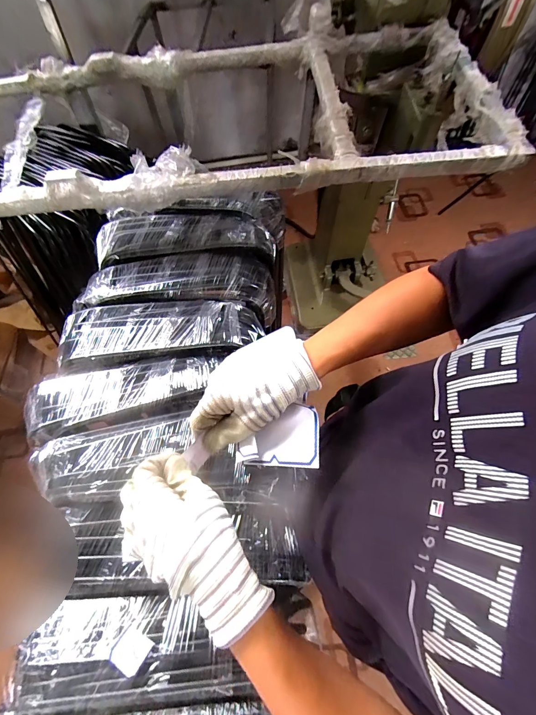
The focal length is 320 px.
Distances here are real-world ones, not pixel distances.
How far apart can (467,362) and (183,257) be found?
517 millimetres

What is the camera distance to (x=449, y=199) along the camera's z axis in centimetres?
197.5

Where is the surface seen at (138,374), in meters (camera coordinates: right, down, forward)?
(-0.204, 0.025, 0.470)

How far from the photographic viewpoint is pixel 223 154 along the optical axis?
2.15 meters

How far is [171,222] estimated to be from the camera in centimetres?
62.6

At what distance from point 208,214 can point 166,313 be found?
0.795 ft

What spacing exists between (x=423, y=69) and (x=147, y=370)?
0.92 meters

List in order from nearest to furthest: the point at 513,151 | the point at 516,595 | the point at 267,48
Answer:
the point at 516,595 → the point at 513,151 → the point at 267,48

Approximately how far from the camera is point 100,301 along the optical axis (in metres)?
0.53

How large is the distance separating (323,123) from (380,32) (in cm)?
33.1

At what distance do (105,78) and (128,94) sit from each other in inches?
27.70

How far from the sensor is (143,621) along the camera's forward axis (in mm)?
351

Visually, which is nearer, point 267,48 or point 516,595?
point 516,595

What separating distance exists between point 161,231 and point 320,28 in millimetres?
606

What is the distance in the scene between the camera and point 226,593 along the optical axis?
215 mm

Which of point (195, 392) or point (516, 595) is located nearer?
point (516, 595)

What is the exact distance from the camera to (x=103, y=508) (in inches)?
15.50

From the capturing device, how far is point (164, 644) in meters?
0.34

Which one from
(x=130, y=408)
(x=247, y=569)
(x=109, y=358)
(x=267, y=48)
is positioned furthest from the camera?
(x=267, y=48)

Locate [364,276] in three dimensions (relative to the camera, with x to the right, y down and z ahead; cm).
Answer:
(43.2, -37.7, 153.1)

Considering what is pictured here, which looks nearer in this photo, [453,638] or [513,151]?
[453,638]

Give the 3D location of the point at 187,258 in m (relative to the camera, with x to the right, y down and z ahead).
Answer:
(-0.160, -0.188, 0.592)

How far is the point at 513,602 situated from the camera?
142mm
